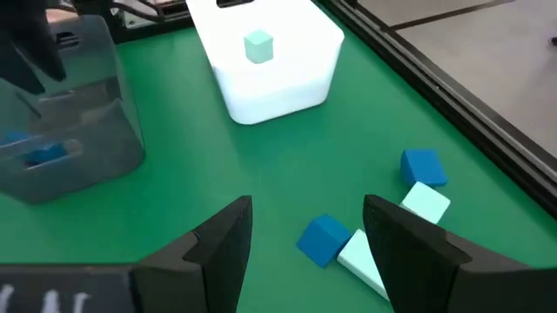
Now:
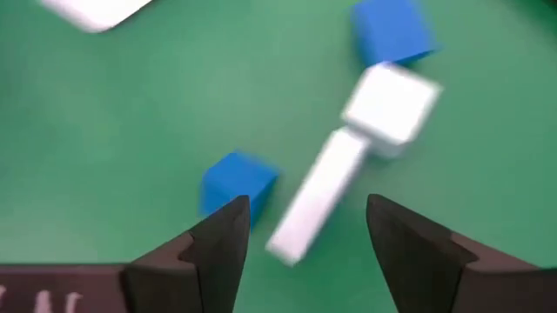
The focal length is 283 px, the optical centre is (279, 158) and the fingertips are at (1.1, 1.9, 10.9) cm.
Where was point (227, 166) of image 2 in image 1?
[323, 219]
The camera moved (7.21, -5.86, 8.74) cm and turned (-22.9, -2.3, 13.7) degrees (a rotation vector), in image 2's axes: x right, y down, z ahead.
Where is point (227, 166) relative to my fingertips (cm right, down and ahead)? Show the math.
In image 1: (323, 219)
Lens distortion: small
Without the rotation = (323, 219) rotated by (22.9, 2.3, -13.7) degrees = (335, 92)
Shift in x = 335 − 227 = 108 px
Pixels from centre = 335 − 279 = 56 px
Depth = (focal length × move right − pixels from centre × move ahead) ÷ shift = (283 × 7.21 − 56 × 8.74) ÷ 108 = (2040.43 − 489.44) ÷ 108 = 1550.99 ÷ 108 = 14.4 cm
Right of the camera = (x − centre x) × depth ÷ focal length = (227 − 279) × 14.4 ÷ 283 = -2.6 cm
Down from the camera = (y − centre y) × depth ÷ focal length = (166 − 158) × 14.4 ÷ 283 = 0.4 cm
From the fingertips = (right, down, depth) − fingertips = (-2.6, 0.4, 14.4) − (1.1, 1.9, 10.9) = (-3.7, -1.5, 3.5) cm
Between the fingers? no
